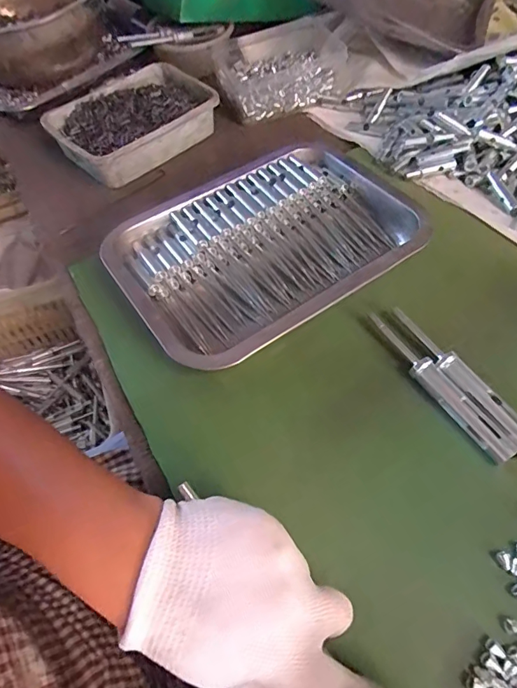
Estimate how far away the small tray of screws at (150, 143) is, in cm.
53.8
